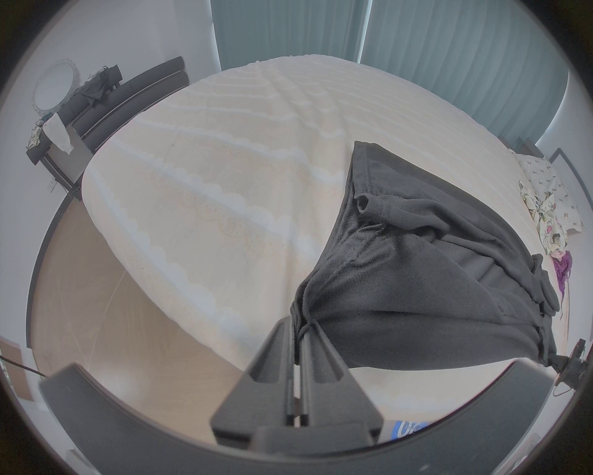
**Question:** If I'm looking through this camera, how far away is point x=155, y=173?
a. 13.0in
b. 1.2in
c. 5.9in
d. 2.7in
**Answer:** c

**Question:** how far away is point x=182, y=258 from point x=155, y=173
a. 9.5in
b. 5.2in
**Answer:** b

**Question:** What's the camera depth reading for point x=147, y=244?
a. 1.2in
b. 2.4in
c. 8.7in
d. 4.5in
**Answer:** d

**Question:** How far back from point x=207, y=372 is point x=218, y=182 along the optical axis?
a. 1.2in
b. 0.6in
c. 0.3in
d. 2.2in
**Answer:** d

